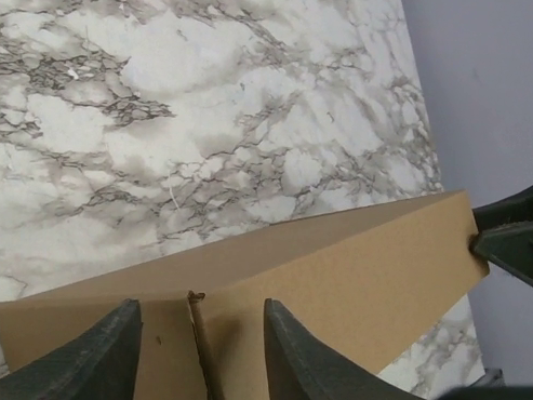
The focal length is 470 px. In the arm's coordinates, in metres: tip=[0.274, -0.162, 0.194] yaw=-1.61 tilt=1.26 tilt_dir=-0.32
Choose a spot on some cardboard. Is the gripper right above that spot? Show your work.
Cardboard: pixel (367, 268)
Spot straight below the gripper: (200, 309)
Offset right in the image ≈ 0.094 m
Offset up in the image ≈ 0.029 m
Image right, in the arm's axes = (cos(yaw), sin(yaw)) = (cos(-1.61), sin(-1.61)) = (-0.039, -0.999)
Image up, in the arm's axes = (-sin(yaw), cos(yaw)) = (0.999, -0.039)
Move = offset right × image right + offset up × image up = 0.094 × (-0.039, -0.999) + 0.029 × (0.999, -0.039) = (0.025, -0.095) m
New position = tip + move = (0.274, -0.162) + (0.025, -0.095) = (0.299, -0.257) m
Distance to move = √(0.025² + (-0.095)²) = 0.098 m
Lined up (within 0.02 m)? 0.098 ≥ 0.02, so no
